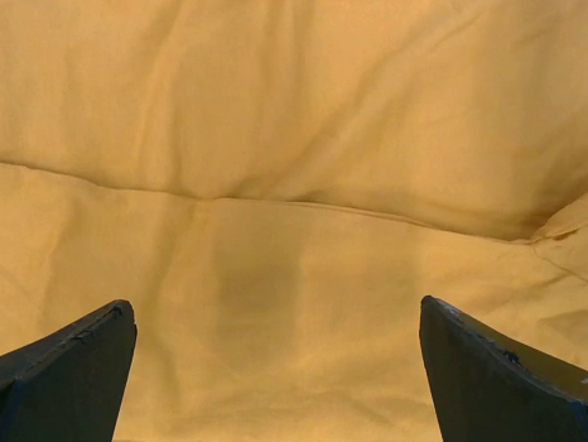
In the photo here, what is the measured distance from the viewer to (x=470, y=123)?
0.789ft

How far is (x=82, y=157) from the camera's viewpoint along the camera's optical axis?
21.3cm

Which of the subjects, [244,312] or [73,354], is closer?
[73,354]

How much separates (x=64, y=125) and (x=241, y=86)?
0.080 metres

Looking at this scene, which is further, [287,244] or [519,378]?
[287,244]

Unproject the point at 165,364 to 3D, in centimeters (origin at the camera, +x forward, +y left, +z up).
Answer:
(20.9, 5.6, -6.2)

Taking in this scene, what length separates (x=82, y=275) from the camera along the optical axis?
207mm

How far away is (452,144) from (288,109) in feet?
0.261

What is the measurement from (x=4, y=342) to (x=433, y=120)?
8.52 inches

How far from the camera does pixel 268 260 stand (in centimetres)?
21.9

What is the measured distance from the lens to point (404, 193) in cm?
23.2

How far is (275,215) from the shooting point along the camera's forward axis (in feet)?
0.728

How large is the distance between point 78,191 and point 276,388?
0.122 m

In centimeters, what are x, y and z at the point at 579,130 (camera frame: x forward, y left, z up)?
(24.9, -14.0, 4.4)

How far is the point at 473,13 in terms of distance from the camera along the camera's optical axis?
24.6cm

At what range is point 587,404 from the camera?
7.2 cm

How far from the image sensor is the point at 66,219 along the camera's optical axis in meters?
0.208

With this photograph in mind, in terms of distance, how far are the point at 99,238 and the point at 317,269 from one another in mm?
97

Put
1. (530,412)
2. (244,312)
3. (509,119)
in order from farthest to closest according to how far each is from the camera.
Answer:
(509,119), (244,312), (530,412)

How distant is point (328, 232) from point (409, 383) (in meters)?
0.077

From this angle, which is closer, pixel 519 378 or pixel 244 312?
pixel 519 378

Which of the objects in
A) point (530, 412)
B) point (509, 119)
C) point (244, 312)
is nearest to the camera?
point (530, 412)

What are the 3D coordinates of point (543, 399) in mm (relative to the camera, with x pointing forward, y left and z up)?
(79, -40, -29)
